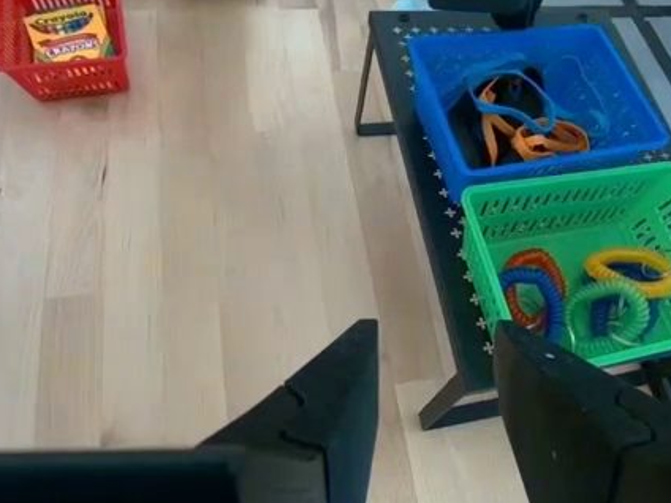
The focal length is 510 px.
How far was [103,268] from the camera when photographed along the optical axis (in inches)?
18.91

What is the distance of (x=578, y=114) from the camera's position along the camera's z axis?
361 millimetres

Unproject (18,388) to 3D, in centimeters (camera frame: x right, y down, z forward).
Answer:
(-24.6, 10.7, 43.1)

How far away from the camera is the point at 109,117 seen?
555 millimetres

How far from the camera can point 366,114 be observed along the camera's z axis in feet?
1.896

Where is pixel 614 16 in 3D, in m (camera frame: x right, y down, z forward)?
(1.151, -0.972, 1.993)

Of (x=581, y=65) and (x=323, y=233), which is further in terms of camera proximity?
(x=323, y=233)

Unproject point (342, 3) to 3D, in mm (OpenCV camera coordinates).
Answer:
(11, -316, 658)

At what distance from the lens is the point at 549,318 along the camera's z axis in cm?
28.9

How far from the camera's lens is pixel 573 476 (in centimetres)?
6.9

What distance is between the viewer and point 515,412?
0.297ft

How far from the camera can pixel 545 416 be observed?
0.078 meters

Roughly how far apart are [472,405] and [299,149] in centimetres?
31.1

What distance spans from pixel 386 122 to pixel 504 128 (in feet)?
0.809

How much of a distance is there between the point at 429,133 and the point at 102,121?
367mm

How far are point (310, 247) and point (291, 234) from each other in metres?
0.023

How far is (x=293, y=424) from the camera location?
63 millimetres

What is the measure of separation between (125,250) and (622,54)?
0.481 m

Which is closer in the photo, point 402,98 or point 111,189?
point 402,98

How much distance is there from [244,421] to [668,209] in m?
0.337

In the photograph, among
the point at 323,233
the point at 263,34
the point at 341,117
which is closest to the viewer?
the point at 323,233

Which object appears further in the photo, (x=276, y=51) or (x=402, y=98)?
(x=276, y=51)

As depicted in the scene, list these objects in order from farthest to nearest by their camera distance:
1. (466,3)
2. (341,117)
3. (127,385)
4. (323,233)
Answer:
(341,117)
(323,233)
(127,385)
(466,3)
